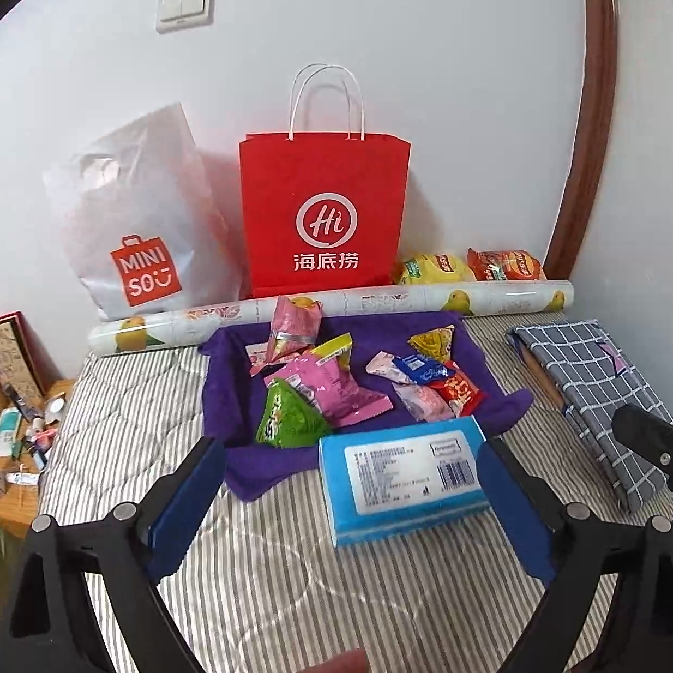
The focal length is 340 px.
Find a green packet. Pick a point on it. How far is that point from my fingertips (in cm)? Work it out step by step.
Where the fingertips would meet: pixel (350, 436), depth ≈ 13.1 cm
Green packet: pixel (291, 422), depth ≈ 29.6 cm
Ahead = object depth - fingertip depth = 29.6 - 13.1 = 16.5 cm
Right of the fingertips ≈ -5.4 cm
Down from the fingertips ≈ 3.1 cm
Distance = sqrt(ahead^2 + right^2 + down^2) = sqrt(16.5^2 + (-5.4)^2 + 3.1^2) = 17.6 cm
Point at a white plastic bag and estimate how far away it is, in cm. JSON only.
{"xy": [145, 237], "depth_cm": 35.3}
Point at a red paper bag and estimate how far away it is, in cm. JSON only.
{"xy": [322, 198], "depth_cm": 41.3}
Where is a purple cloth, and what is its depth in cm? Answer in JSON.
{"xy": [234, 400], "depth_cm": 35.5}
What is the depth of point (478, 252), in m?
0.633
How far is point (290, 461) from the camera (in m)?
0.299
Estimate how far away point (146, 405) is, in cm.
36.8
